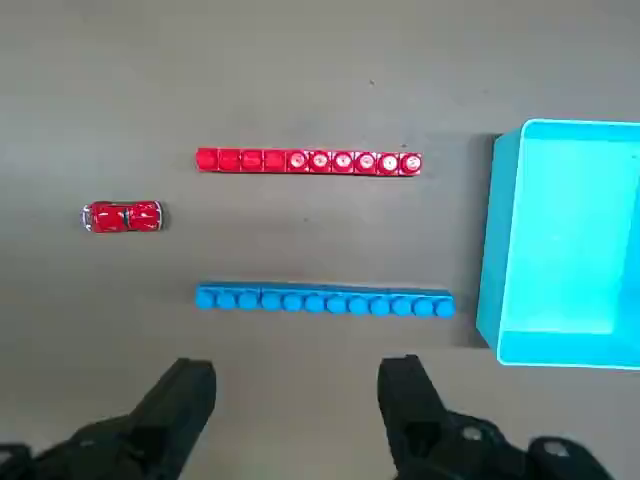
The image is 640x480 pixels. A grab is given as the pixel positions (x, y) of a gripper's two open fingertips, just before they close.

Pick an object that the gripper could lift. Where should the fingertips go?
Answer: [[123, 196], [127, 236]]

